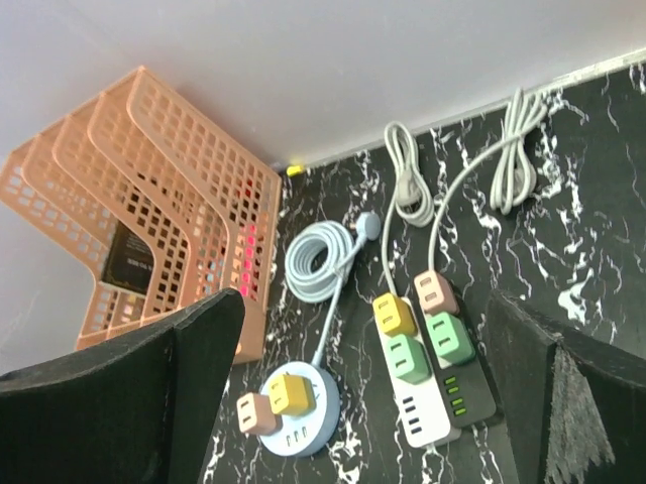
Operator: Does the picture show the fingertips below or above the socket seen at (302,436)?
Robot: In the picture, the fingertips are above the socket seen at (302,436).
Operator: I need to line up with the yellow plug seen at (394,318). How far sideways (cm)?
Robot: 2.0cm to the right, approximately.
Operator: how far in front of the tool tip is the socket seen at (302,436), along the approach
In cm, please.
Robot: Something like 7.4cm.
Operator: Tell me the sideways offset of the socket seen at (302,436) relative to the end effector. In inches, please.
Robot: Estimate: 3.4in to the left.
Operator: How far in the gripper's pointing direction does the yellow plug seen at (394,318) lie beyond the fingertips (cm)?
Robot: The yellow plug seen at (394,318) is 15.2cm ahead.
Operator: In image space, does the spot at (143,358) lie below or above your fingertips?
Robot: In the picture, the spot at (143,358) is below the fingertips.
